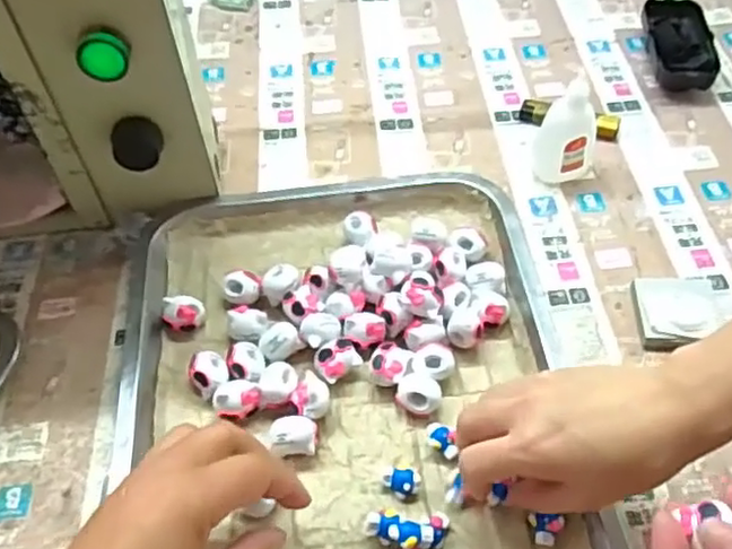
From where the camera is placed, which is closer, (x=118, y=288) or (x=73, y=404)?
(x=73, y=404)

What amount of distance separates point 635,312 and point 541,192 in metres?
0.123

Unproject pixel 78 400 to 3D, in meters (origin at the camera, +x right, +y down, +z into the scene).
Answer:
(-0.175, 0.078, 0.440)

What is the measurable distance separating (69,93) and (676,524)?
40.0 cm

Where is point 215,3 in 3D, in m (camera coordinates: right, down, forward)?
(-0.142, -0.256, 0.701)

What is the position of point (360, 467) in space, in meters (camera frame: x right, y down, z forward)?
(-0.002, 0.109, 0.398)

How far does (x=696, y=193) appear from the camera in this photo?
525mm

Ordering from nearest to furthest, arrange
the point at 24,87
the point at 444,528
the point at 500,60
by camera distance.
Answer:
1. the point at 444,528
2. the point at 24,87
3. the point at 500,60

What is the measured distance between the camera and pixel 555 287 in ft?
1.585

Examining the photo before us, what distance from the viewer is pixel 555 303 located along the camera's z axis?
47.6cm

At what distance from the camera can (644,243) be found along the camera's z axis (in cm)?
49.9

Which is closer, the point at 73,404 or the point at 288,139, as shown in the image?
the point at 73,404

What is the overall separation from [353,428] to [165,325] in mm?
141

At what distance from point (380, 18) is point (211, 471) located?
0.502 metres

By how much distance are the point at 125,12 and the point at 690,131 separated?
1.393 feet

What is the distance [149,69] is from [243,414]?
211 millimetres

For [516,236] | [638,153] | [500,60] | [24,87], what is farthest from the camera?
[500,60]

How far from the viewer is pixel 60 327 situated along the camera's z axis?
47.6cm

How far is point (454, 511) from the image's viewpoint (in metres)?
0.382

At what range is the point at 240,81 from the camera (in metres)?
0.631

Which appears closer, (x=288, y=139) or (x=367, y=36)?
(x=288, y=139)

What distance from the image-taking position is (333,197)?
52.9cm

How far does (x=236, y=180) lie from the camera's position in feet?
1.829
